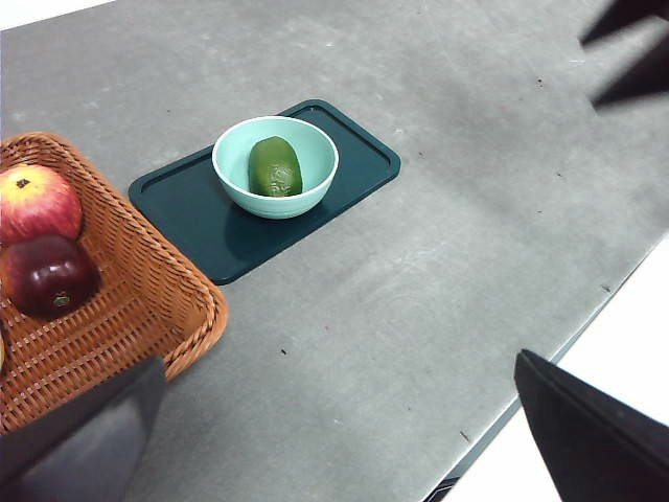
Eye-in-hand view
Query: Tell me how far it is between the dark tray located at (189, 209) and the teal bowl located at (315, 187). Give it in inches. Leave out the unit.
Result: 5.3
Query: What is the range offset of the olive-green avocado located at (274, 168) behind the spot at pixel (197, 325)? Give it in inches. Leave out the unit.
Result: 3.6
Query: How far does the camera sit from the teal bowl located at (315, 187)? Give it in inches. Leave out the unit.
Result: 17.6
Query: How far is the dark tray located at (189, 209) from where the picture was taken? Give it in inches. Leave out the unit.
Result: 18.9
Query: Report the depth value at the spot at pixel (400, 258). Give it in inches. Leave out the unit.
Result: 18.4
Query: What is the Euclidean distance between the olive-green avocado located at (274, 168) and the spot at pixel (197, 325)? Give it in inches. Leave out the unit.
Result: 6.8
Query: For this image, determine the depth of the spot at pixel (225, 339). Give it in inches. Leave out the unit.
Result: 15.8
Query: camera to the spot at pixel (344, 425) distance pls
Give it in inches. Leave out the unit.
Result: 14.4
